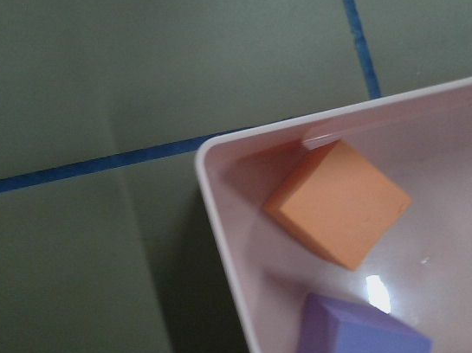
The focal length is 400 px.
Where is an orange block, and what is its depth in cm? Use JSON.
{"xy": [336, 203], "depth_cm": 25.4}
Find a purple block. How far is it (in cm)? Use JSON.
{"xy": [345, 336], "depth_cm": 24.4}
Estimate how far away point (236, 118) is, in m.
0.31
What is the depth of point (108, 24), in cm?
31.4
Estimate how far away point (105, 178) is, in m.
0.31
